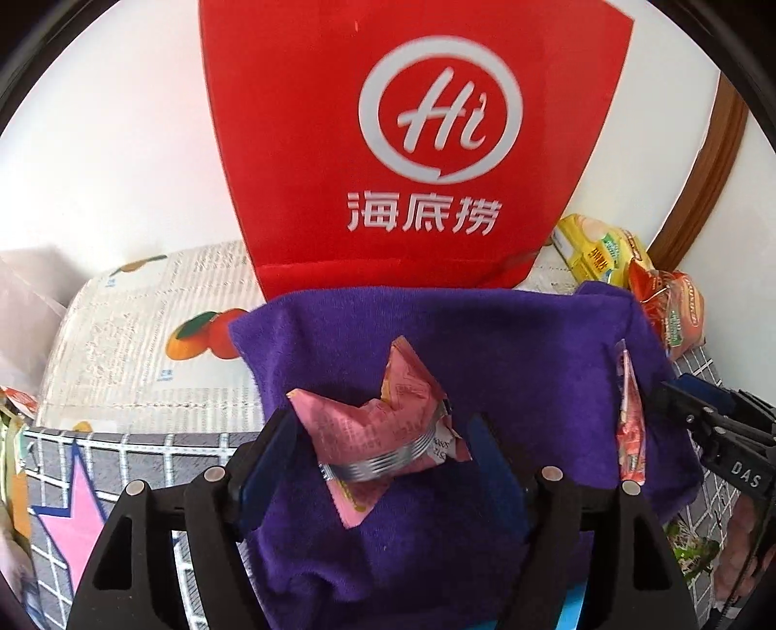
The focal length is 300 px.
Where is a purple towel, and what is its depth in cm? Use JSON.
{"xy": [432, 560], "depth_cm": 13.4}
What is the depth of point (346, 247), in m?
0.19
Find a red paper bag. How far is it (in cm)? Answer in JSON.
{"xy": [402, 143], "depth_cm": 12.6}
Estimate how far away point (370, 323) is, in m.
0.20
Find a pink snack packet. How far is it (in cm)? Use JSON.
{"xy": [346, 434], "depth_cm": 13.2}
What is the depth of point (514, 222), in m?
0.18
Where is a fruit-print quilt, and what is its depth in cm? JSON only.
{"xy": [144, 355], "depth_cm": 19.2}
